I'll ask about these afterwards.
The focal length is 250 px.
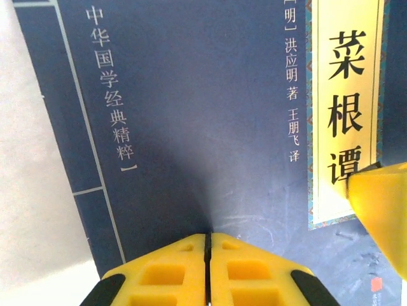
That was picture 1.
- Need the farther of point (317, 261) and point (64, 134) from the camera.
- Point (317, 261)
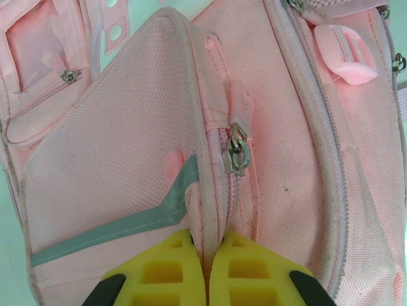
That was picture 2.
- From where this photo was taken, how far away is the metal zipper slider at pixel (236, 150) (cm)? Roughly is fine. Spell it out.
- Nine centimetres
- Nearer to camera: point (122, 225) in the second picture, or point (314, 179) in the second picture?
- Point (314, 179) in the second picture
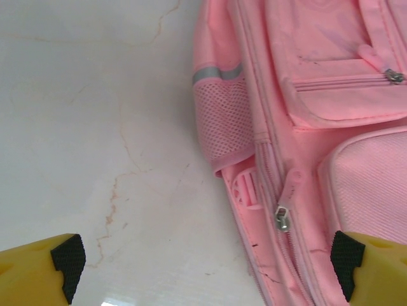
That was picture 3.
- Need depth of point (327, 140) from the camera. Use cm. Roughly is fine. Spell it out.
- Twenty centimetres
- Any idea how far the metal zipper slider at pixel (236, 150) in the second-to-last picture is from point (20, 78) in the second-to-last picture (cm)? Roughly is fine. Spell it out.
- Twenty-six centimetres
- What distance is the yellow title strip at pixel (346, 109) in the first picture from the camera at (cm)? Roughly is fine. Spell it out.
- Ten centimetres
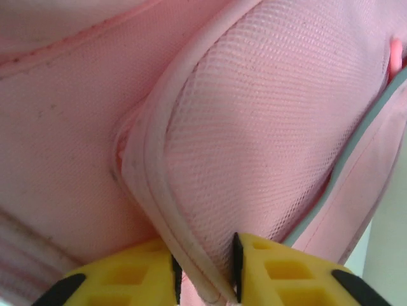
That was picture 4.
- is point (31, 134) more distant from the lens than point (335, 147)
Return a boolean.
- False
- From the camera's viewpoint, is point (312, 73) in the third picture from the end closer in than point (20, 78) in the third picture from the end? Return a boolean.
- True
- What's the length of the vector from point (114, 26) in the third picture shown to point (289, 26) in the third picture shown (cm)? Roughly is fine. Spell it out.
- Nineteen centimetres
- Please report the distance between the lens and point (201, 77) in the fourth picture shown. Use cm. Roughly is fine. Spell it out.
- Eight centimetres
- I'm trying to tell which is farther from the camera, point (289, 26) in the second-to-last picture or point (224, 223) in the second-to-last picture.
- Point (224, 223) in the second-to-last picture
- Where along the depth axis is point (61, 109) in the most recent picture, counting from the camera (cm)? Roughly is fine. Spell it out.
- Seven centimetres
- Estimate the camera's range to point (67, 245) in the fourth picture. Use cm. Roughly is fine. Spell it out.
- Eight centimetres
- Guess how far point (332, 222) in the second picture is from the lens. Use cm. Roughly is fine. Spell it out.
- Nine centimetres
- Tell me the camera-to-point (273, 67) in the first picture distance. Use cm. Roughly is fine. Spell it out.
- Eight centimetres
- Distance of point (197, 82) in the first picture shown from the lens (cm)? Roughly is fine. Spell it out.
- Eight centimetres
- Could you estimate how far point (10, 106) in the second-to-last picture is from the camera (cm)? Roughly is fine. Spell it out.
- Twenty-five centimetres
